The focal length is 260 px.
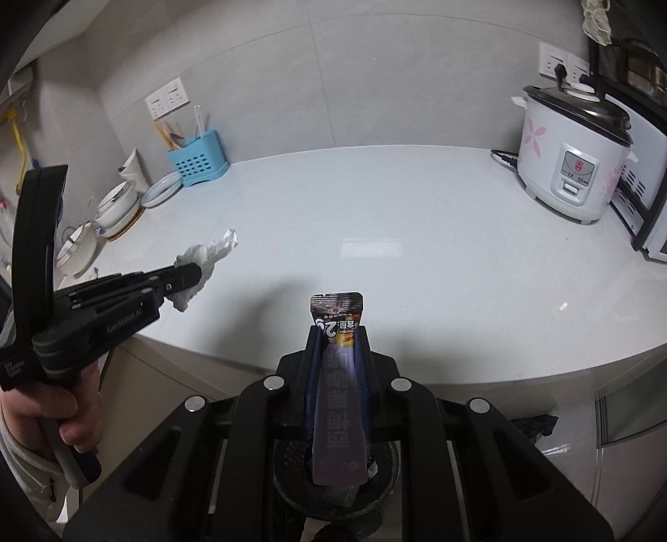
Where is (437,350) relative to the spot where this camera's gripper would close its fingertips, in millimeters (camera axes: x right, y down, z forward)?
(104, 48, 125)

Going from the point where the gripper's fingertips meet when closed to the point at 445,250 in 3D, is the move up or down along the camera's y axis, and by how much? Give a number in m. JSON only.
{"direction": "up", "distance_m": 0.067}

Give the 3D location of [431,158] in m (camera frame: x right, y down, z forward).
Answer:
(0.205, -0.255, 0.508)

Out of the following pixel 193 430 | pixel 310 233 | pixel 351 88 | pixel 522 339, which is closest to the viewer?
pixel 193 430

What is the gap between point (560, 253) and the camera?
0.968 feet

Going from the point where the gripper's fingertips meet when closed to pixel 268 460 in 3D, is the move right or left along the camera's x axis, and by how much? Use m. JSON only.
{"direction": "left", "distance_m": 0.018}

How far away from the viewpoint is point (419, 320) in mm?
280

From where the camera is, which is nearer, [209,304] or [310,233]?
[209,304]

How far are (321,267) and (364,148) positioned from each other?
0.383m

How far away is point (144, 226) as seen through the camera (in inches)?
22.24

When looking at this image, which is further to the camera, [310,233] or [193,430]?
[310,233]

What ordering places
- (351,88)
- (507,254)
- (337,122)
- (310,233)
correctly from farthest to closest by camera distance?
(337,122)
(351,88)
(310,233)
(507,254)

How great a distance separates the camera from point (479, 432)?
5.1 cm

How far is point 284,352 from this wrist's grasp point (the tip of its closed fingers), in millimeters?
176

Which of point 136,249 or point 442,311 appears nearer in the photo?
point 442,311

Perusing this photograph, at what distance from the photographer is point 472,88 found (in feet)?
1.327

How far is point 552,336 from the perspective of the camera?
0.744 ft

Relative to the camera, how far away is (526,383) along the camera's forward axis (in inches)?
8.39

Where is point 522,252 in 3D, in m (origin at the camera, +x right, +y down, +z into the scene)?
(0.273, -0.030, 0.312)

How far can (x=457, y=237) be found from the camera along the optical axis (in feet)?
1.147

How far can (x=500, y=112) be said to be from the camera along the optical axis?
1.399 ft

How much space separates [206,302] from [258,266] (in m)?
0.099

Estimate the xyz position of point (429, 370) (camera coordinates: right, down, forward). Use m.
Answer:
(0.094, 0.102, 0.242)

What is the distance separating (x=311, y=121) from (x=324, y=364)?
606 mm

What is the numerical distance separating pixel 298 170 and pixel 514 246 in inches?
18.56

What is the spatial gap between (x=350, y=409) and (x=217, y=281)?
345 mm

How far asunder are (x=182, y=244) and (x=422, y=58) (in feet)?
2.112
